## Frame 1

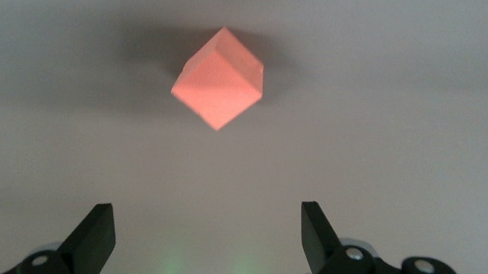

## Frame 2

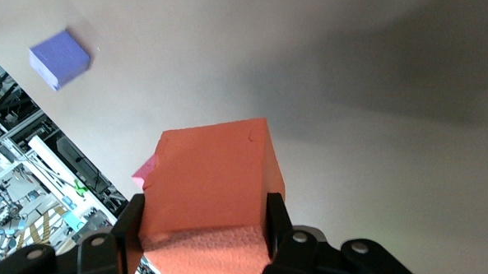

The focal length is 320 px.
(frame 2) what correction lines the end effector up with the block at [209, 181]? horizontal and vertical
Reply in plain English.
Slide 0.002 m right and 0.021 m up.
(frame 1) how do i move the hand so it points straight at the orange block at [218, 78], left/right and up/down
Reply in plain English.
Move the gripper 0.003 m right and 0.058 m up.
